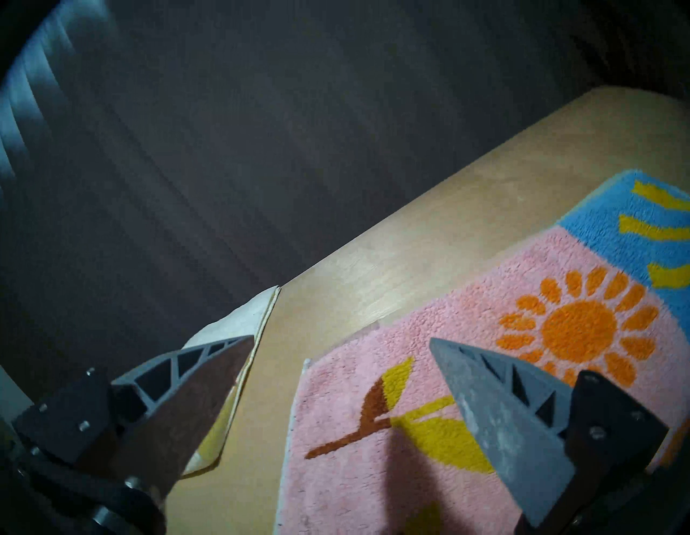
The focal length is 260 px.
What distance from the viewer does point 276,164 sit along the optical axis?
2.997 feet

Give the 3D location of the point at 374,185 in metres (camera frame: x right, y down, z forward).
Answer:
(0.120, -0.292, 0.944)

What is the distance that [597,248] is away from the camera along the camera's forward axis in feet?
0.503

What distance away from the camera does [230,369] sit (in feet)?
0.301

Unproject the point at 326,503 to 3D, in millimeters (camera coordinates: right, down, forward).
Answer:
(-9, 148, 142)

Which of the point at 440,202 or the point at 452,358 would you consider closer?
the point at 452,358

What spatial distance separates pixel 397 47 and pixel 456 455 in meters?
0.988

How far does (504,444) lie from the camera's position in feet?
0.198

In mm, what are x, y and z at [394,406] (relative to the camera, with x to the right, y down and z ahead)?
(36, 95, 171)

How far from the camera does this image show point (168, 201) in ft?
3.204

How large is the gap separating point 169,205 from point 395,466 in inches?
45.85

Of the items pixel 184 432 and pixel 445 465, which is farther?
pixel 445 465

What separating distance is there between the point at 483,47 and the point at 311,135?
0.641 metres

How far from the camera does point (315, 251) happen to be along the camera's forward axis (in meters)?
1.081

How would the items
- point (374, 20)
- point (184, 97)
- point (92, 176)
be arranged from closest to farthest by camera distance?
1. point (374, 20)
2. point (184, 97)
3. point (92, 176)

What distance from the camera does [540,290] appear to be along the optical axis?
0.165 meters

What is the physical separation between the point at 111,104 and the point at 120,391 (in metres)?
1.282

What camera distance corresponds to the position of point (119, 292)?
46.19 inches

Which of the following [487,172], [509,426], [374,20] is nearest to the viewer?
[509,426]

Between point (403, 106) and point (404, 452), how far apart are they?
3.061 ft

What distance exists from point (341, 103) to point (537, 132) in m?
0.636

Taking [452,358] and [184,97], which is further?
[184,97]

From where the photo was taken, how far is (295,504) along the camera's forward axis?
0.151 metres
